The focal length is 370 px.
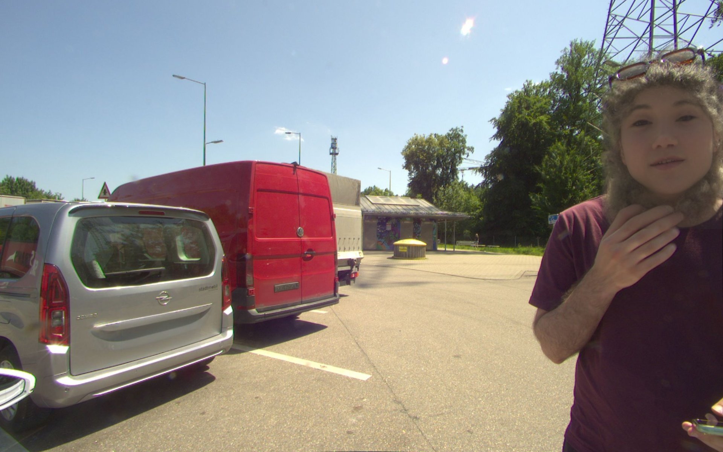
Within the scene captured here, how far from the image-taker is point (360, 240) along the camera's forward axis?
956 cm

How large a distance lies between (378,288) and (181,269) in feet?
24.5

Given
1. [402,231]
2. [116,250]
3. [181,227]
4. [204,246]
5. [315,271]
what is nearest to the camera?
[116,250]

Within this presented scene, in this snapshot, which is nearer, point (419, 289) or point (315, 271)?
point (315, 271)

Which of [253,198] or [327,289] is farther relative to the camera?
[327,289]

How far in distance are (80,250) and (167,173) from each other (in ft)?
12.3

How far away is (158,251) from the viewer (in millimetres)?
3437

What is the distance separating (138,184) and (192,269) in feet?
13.9

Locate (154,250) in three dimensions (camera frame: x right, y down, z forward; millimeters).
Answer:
(-1886, 157, 3369)

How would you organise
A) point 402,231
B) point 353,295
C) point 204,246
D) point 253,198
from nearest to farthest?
1. point 204,246
2. point 253,198
3. point 353,295
4. point 402,231

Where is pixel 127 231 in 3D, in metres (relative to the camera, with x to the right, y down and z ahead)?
(-2.02, -0.01, 3.18)

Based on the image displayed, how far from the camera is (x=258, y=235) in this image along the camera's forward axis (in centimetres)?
497

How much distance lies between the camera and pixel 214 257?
3.83m

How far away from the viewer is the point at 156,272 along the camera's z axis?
3266 millimetres

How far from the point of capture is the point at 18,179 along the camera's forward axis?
67.6 meters

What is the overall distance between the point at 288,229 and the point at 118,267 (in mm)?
2432

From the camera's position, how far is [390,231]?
97.2 ft

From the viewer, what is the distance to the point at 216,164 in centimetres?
545

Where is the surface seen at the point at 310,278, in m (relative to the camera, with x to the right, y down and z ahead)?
(-0.78, 0.66, 5.62)

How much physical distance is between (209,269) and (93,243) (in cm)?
105

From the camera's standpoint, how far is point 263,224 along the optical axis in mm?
5033

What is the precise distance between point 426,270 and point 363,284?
17.2 feet

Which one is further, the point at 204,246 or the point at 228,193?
the point at 228,193
